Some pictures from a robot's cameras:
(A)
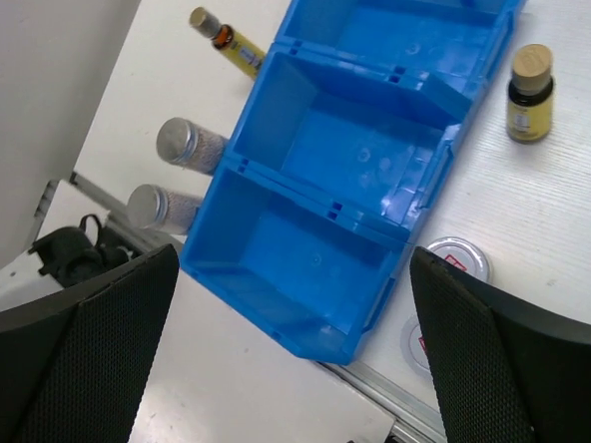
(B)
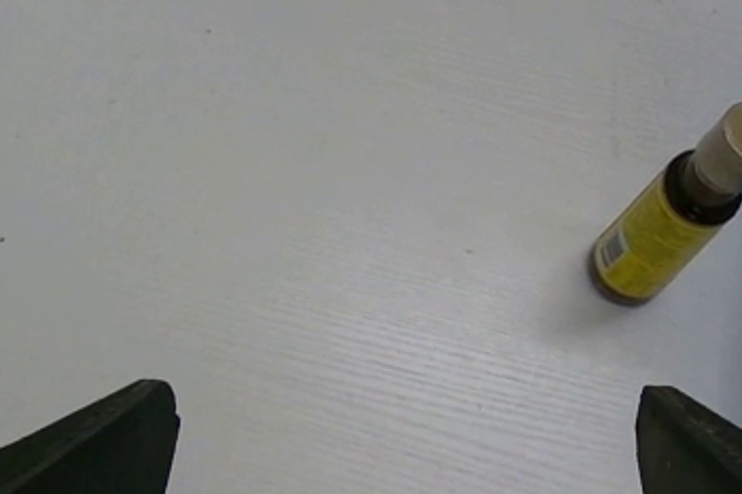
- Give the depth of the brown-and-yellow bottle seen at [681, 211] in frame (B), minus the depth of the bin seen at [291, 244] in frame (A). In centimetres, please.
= -18.5
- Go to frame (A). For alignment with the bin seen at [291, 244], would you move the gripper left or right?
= left
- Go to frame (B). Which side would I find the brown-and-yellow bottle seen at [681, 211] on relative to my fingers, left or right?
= right
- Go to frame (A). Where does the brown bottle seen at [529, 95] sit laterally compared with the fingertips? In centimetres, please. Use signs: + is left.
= -19.0
